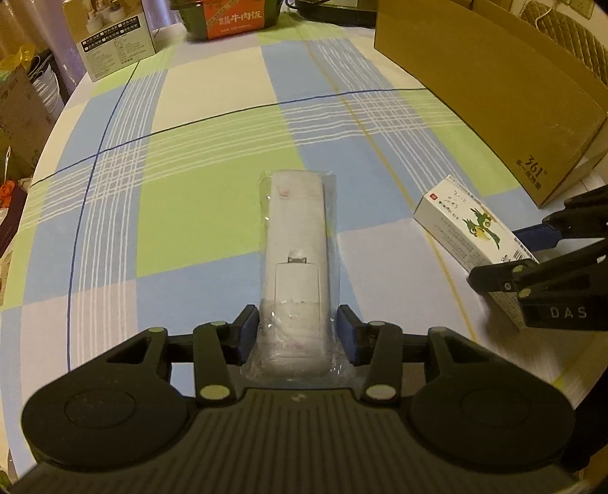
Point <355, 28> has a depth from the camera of 39.5 centimetres.
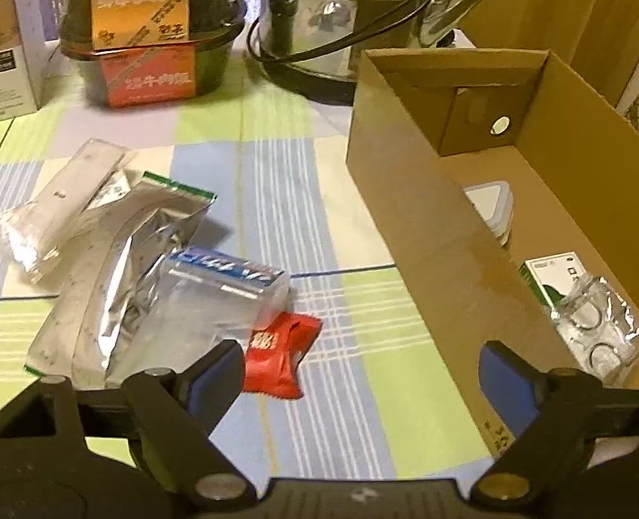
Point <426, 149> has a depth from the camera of 29.6 centimetres.
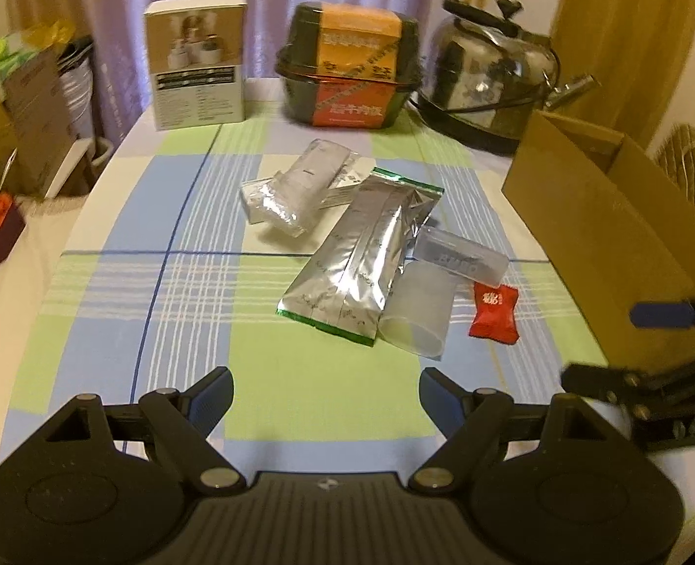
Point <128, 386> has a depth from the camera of 22.5 centimetres.
